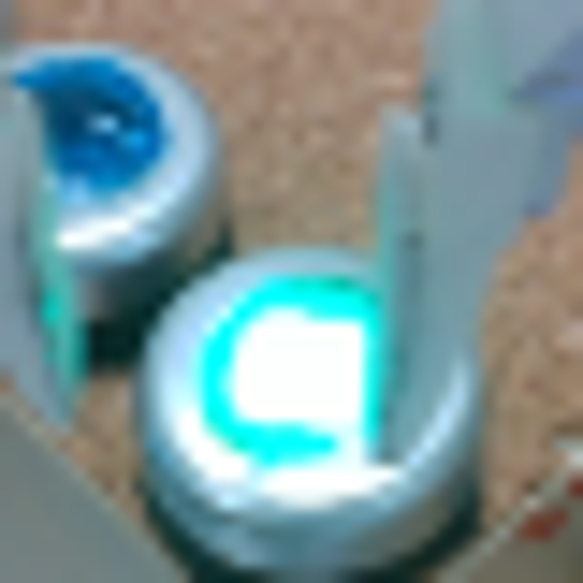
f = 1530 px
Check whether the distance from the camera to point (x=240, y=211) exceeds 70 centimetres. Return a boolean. false
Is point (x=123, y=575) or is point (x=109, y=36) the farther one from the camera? point (x=109, y=36)
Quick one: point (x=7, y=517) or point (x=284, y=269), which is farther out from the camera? point (x=7, y=517)
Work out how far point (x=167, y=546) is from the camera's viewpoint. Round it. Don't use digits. thirty centimetres
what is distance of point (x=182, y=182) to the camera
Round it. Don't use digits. thirty-two centimetres
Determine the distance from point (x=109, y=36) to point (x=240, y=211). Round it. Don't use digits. seven centimetres
